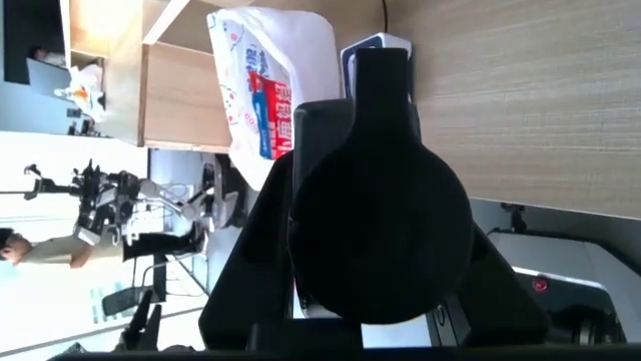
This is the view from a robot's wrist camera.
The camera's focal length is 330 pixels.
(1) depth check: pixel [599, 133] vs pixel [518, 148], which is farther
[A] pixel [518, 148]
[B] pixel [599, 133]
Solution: [A]
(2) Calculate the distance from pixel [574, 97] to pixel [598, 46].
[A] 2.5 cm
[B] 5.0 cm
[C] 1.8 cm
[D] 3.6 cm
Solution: [B]
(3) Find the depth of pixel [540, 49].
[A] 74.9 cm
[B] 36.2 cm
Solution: [B]
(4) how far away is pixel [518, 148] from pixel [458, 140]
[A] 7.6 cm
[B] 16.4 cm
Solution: [A]
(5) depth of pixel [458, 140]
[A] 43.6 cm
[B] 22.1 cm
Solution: [A]
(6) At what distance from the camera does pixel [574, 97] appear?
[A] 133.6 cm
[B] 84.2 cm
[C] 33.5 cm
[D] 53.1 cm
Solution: [C]
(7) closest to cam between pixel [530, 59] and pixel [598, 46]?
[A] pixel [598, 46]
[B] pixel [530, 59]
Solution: [A]
